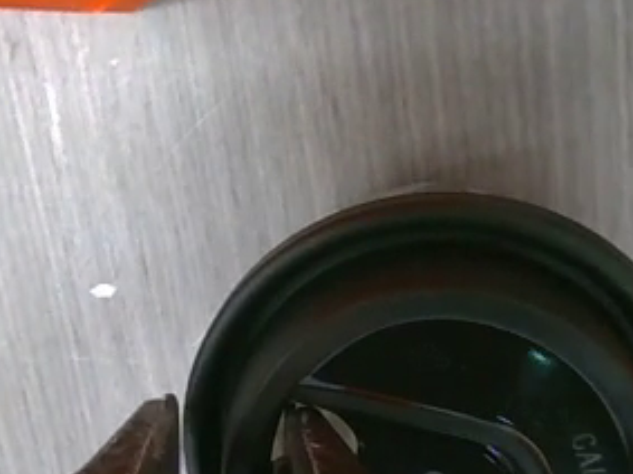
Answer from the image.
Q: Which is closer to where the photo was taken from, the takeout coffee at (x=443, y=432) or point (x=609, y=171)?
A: The takeout coffee at (x=443, y=432).
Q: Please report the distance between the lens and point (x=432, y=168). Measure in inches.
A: Roughly 9.3 inches.
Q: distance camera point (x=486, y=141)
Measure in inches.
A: Roughly 9.3 inches.
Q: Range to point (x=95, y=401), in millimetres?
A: Roughly 248 millimetres.
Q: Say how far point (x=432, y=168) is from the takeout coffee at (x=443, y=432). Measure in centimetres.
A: Roughly 10.9 centimetres.
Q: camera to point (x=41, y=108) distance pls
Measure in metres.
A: Roughly 0.228 metres.
